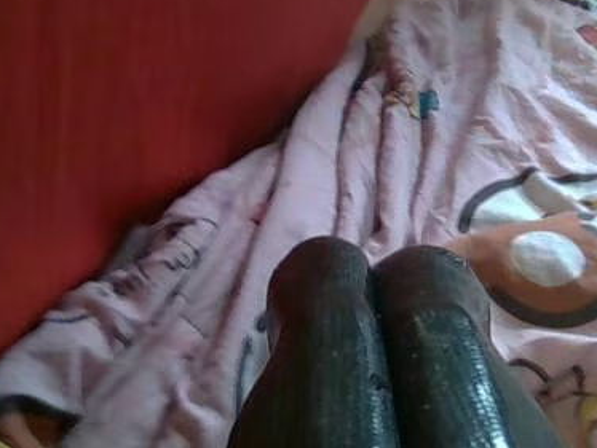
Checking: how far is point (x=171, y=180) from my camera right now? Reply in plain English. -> Approximately 17.9 inches.
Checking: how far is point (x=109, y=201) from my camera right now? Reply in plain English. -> Approximately 15.0 inches.
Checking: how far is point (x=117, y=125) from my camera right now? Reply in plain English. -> Approximately 13.2 inches.
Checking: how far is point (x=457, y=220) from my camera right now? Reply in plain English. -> Approximately 20.3 inches.
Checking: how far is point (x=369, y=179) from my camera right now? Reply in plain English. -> Approximately 21.0 inches.
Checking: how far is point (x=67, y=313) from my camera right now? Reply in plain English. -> Approximately 14.7 inches.
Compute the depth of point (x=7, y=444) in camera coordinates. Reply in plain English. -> About 12.7 inches from the camera.
